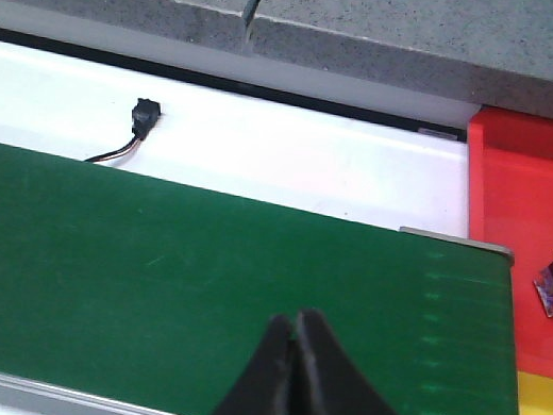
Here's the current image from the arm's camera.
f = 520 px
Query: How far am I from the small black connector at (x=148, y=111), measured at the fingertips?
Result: Estimated at 0.408 metres.
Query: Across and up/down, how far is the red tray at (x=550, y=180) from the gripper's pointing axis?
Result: It's 0.241 metres to the right and 0.073 metres down.
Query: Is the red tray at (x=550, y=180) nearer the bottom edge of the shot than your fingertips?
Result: No.
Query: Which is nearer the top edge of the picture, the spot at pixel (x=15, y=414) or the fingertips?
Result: The fingertips are closer to the top edge than the spot at pixel (x=15, y=414).
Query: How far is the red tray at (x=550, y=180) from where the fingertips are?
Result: The gap is 0.444 metres.
